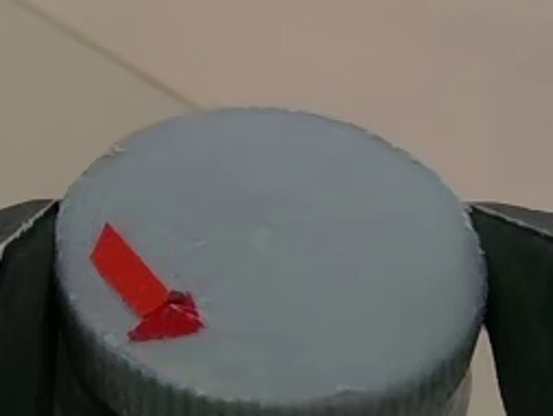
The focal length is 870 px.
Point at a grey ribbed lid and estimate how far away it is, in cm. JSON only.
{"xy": [324, 250], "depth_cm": 8.8}
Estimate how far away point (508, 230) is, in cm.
8.9
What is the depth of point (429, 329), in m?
0.081
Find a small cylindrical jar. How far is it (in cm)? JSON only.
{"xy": [276, 276], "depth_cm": 8.5}
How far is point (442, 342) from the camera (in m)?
0.080
